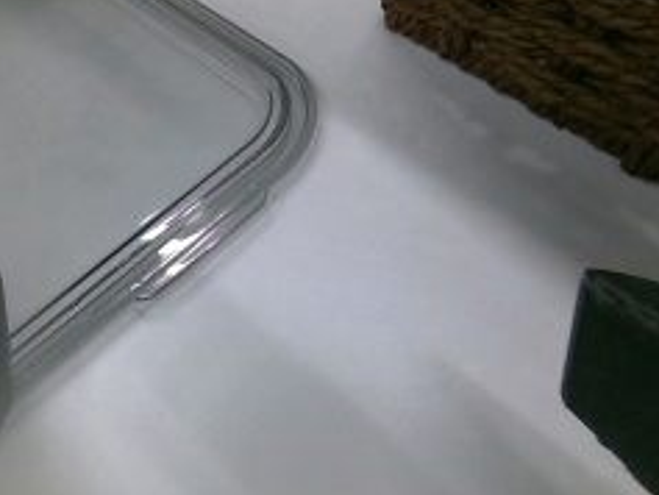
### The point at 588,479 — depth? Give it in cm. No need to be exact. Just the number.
12

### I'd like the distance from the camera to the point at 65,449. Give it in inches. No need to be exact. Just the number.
5

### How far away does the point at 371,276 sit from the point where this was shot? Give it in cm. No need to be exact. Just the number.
14

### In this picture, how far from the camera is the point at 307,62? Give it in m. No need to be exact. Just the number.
0.18

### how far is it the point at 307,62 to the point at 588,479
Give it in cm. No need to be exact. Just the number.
13

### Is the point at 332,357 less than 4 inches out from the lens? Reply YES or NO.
NO

